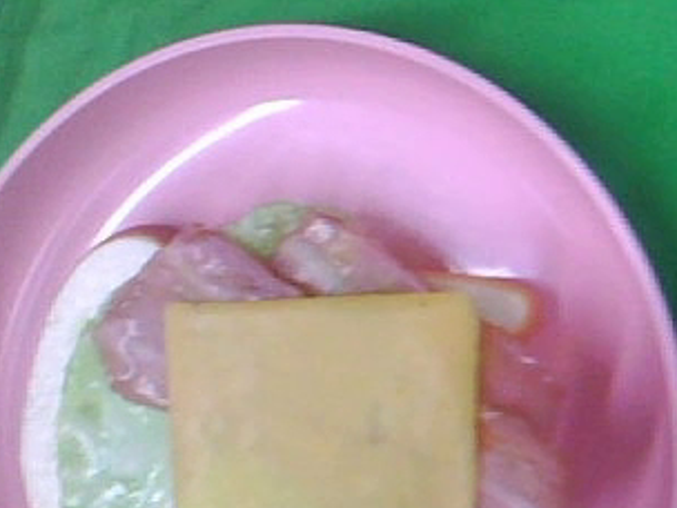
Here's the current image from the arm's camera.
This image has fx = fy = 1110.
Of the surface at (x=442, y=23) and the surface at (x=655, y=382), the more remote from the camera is the surface at (x=442, y=23).
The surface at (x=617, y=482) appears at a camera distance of 26.5 cm.
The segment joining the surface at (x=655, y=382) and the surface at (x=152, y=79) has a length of 14.8 cm.
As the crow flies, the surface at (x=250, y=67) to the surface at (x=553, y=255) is 9.2 cm.
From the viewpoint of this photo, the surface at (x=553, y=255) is 27.7 cm away.
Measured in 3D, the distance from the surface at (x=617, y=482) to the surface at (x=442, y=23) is 12.9 cm.
